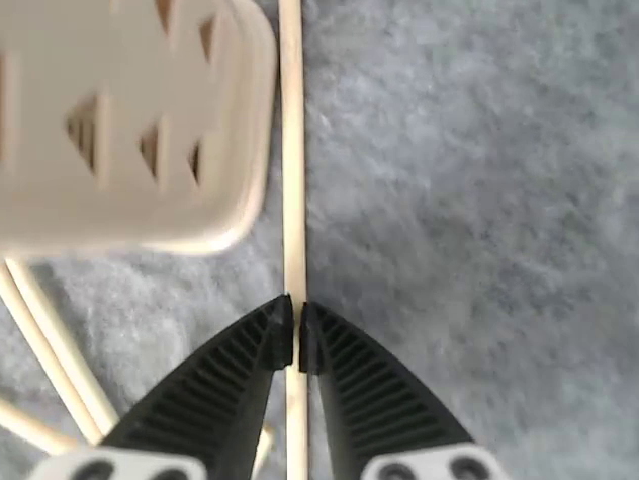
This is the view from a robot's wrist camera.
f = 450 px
- How far does the basket at <118, 131> lie from the point of view of this shot, in millimetres? A rough figure will do.
- Roughly 73 mm from the viewpoint.
- How far does the surface at <443, 429> lie from the point of view of this shot, in millimetres? A rough figure will do.
- Roughly 83 mm from the viewpoint.
- How far does the surface at <339, 86> lie from the point of view of this shot, in millimetres? A rough figure will do.
- Roughly 118 mm from the viewpoint.
- How far does the surface at <556, 75> lie from the point of view of this shot, in millimetres? A rough figure will do.
- Roughly 105 mm from the viewpoint.
- How far does the surface at <357, 361> lie from the point of view of this shot, in millimetres? A rough figure will do.
- Roughly 101 mm from the viewpoint.
